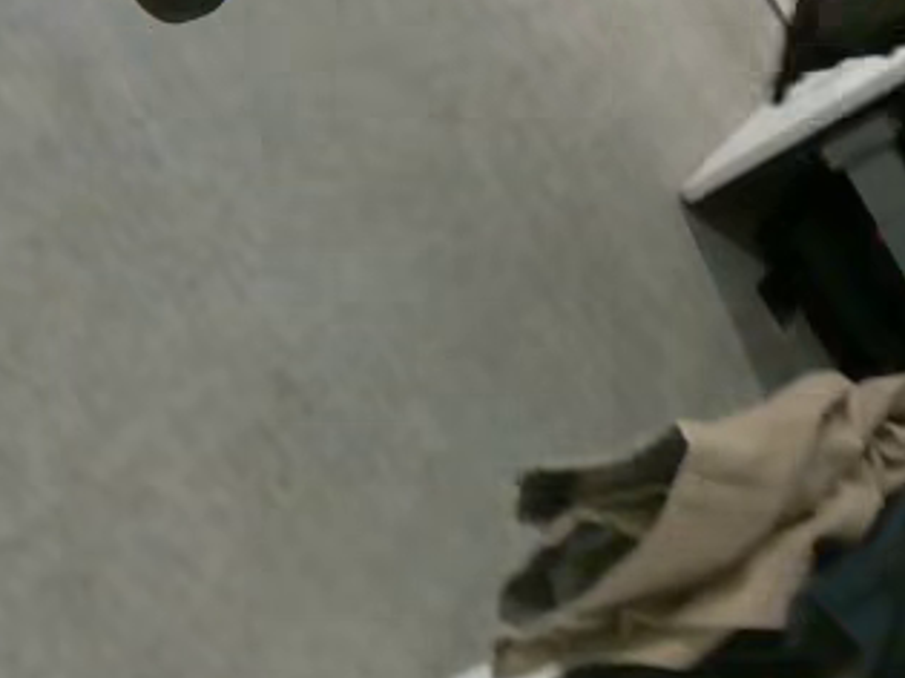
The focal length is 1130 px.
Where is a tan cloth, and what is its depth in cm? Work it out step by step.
Position in the image: (794, 472)
Edge pixels: (682, 423), (770, 626)
Apparent size = √((770 − 682)² + (626 − 423)²) = 221 px
Physical size ≈ 10.6 cm
Depth = focal length × physical size ÷ apparent size = 1130 × 10.6 ÷ 221 = 54.2 cm
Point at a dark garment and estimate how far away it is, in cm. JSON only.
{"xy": [894, 613], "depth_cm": 53.3}
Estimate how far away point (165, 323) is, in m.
0.877
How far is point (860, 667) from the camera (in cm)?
52.5
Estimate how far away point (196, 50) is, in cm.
104.1
